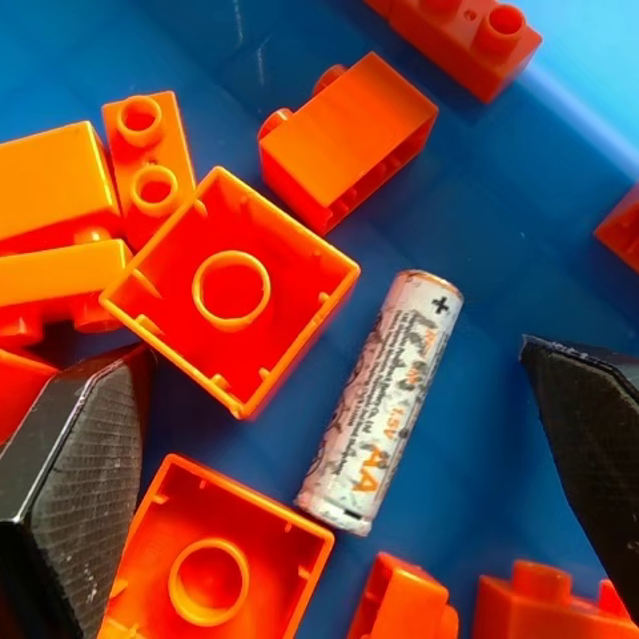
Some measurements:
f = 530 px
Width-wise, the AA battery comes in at 14mm.
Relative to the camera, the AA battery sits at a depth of 96mm.
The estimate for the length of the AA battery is 50mm.
